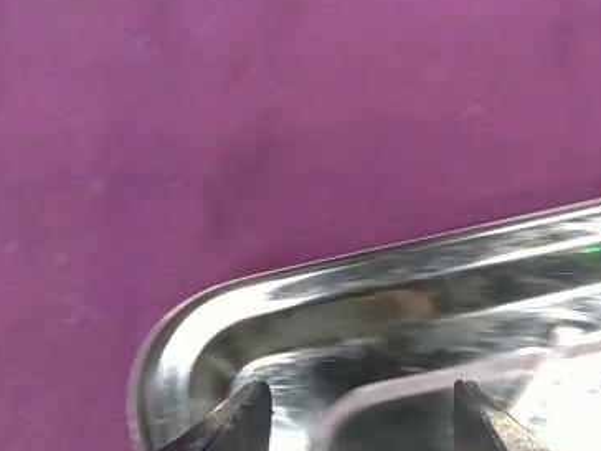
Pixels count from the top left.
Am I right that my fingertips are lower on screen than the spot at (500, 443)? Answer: No.
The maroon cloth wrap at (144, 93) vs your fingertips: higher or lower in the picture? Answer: Higher.
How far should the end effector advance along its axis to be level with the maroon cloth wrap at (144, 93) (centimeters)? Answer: 6.5 centimeters.
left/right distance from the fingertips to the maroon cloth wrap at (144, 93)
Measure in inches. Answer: Left by 2.2 inches.
